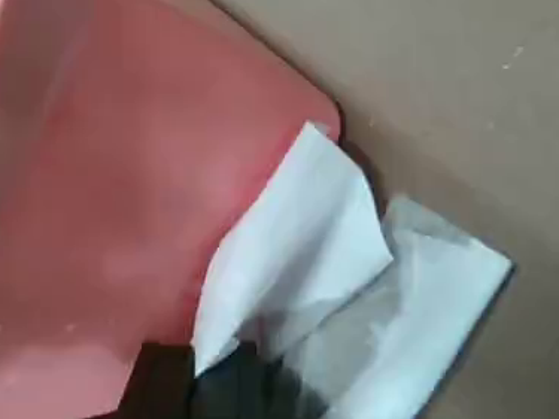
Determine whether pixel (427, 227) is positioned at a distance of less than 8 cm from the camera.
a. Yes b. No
b. No
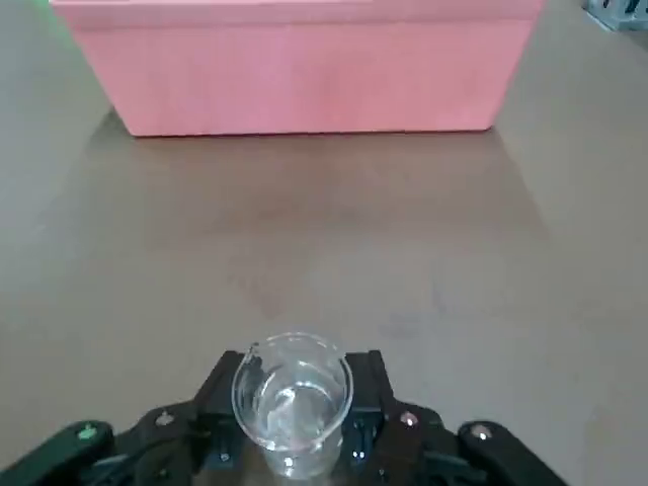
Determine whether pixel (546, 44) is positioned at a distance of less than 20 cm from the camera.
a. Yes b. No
b. No
